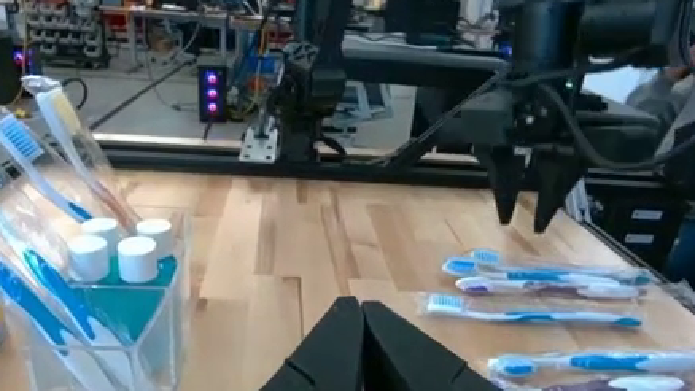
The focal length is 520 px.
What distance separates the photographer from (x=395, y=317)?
0.096m

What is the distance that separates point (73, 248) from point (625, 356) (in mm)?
386

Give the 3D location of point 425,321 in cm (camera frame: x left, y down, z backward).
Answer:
(-6.3, 10.3, -41.8)

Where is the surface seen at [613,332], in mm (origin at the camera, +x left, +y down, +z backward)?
(-218, 114, -431)

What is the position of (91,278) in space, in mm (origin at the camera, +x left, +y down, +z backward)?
(146, 47, -280)

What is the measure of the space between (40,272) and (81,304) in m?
0.029

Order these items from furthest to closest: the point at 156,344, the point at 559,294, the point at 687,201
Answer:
1. the point at 687,201
2. the point at 559,294
3. the point at 156,344

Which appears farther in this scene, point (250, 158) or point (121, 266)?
point (250, 158)

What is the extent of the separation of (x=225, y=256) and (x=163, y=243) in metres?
0.180

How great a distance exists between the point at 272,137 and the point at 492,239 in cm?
32.2

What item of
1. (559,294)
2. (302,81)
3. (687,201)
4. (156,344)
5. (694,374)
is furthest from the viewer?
(687,201)

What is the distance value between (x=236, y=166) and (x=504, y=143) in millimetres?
379

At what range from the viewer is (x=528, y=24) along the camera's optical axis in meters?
0.445

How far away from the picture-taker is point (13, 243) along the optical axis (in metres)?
0.235

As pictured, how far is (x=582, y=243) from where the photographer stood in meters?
0.605

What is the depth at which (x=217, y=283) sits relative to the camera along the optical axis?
44.0 centimetres

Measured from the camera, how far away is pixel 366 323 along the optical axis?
0.303 feet

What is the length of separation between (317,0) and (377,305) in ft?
1.977

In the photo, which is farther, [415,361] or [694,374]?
[694,374]

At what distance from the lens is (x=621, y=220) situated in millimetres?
779

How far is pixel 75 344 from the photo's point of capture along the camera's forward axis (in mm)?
246

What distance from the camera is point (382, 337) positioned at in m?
0.085

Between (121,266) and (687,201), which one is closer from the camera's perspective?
(121,266)
